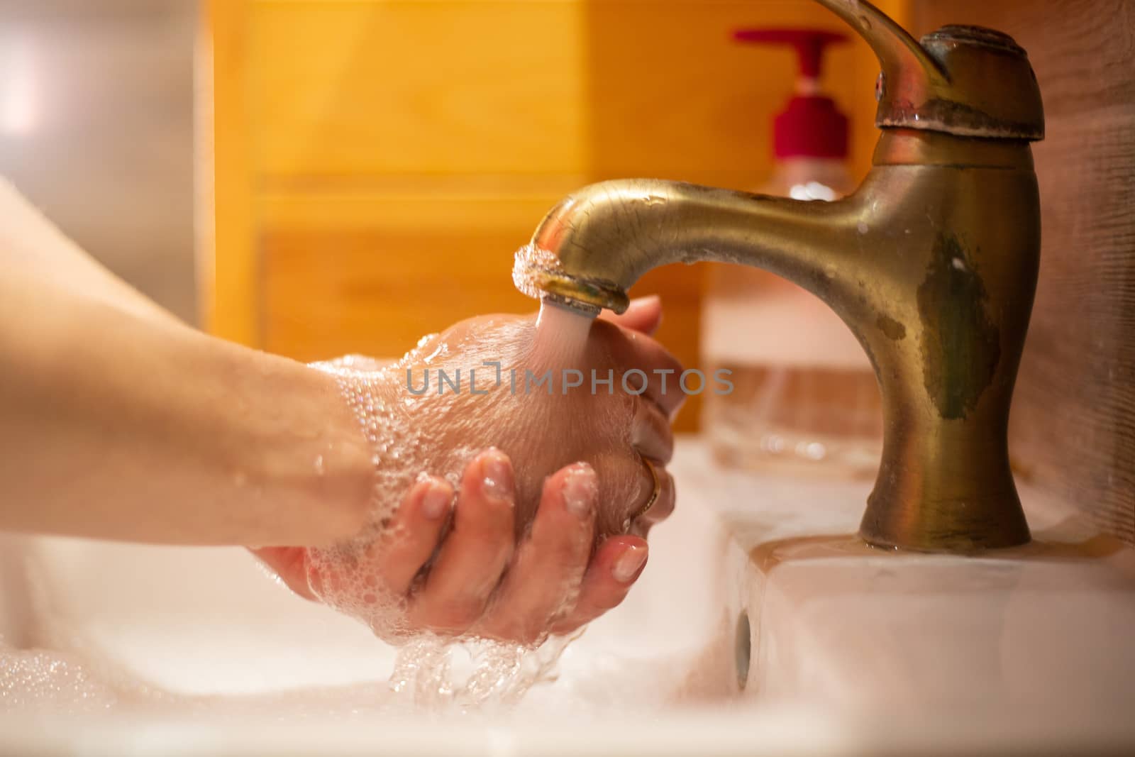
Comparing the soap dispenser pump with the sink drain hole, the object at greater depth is the soap dispenser pump.
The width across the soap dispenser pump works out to 0.06 m.
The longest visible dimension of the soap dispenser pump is 0.18 m.
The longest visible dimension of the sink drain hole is 0.02 m.
